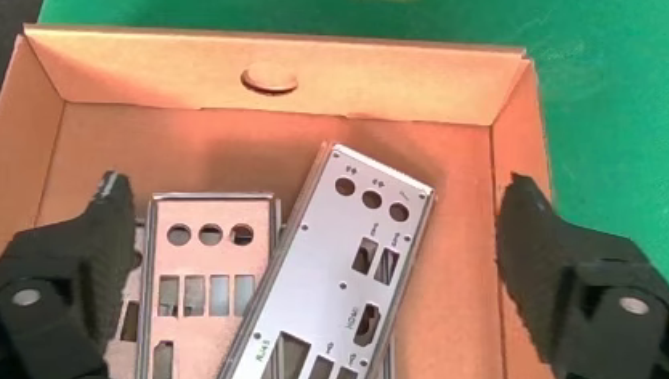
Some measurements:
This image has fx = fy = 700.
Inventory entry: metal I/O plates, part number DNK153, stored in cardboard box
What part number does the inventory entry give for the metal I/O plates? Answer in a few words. DNK153
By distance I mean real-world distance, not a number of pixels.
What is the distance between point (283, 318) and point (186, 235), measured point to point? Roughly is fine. 5 cm
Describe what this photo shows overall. An open cardboard box sits on a green surface, seen from above. Inside it are several thin metal plates with round and rectangular cutouts, one of them lying at an angle. Dark gripper fingers show at the left and right edges.
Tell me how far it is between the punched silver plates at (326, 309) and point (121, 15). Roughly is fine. 16 cm
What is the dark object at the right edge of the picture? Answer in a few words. A black gripper finger
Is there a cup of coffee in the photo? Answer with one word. No
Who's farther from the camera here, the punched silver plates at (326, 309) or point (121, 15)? Point (121, 15)
